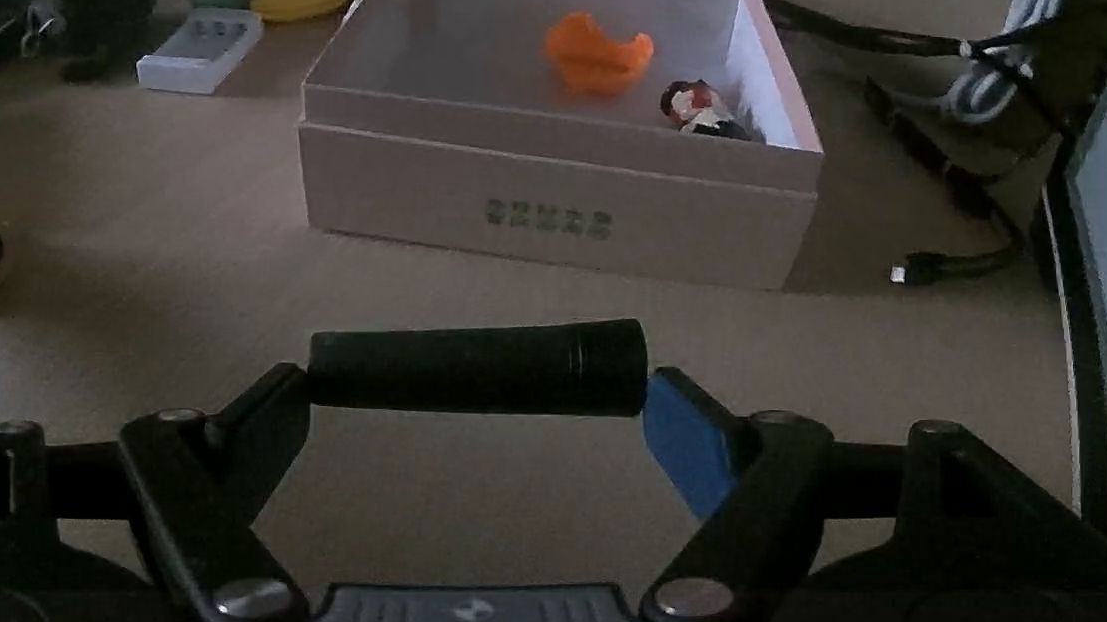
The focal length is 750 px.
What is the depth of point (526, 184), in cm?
27.2
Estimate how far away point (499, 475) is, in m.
0.229
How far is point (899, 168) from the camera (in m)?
0.369
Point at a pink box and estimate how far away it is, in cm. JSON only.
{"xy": [443, 129], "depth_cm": 26.8}
